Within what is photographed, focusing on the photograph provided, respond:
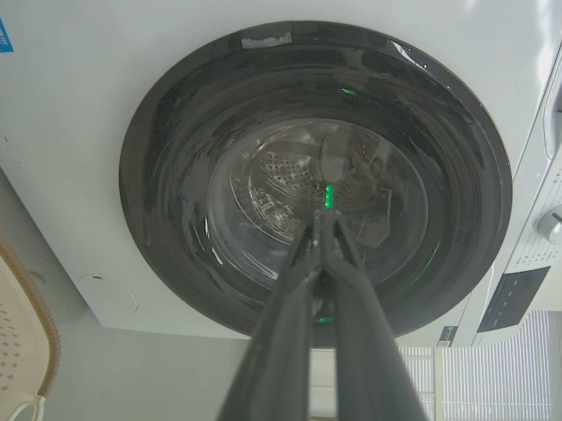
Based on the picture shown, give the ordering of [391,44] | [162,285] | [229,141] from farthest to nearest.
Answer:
[162,285] > [229,141] > [391,44]

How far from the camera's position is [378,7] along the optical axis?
0.280 meters

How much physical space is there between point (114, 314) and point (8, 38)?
0.480 meters

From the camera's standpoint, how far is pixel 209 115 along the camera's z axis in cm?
34.5

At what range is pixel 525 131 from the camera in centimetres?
33.2

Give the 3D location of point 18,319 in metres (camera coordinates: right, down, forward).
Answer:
(-0.329, 0.137, 0.434)

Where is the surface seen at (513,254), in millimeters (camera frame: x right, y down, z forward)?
(368, 72, 450)

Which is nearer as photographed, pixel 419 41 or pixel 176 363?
pixel 419 41

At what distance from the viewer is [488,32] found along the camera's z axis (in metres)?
0.268

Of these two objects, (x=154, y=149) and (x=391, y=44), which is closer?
(x=391, y=44)

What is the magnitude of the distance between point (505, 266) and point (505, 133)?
246 mm

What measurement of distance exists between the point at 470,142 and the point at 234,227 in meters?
0.339

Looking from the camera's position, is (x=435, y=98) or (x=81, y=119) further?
(x=81, y=119)

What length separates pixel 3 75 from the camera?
1.359ft

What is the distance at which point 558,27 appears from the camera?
25.6 centimetres

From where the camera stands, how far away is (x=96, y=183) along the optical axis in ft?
1.565

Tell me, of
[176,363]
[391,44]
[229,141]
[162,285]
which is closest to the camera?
[391,44]

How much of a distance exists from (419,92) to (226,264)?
36.1 centimetres

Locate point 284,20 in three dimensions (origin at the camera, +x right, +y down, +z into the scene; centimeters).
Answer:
(0.3, -18.7, 30.3)

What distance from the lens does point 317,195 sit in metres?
0.461

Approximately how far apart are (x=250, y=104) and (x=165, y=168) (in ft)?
0.443

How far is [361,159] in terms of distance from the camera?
0.405 m

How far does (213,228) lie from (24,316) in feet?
0.830
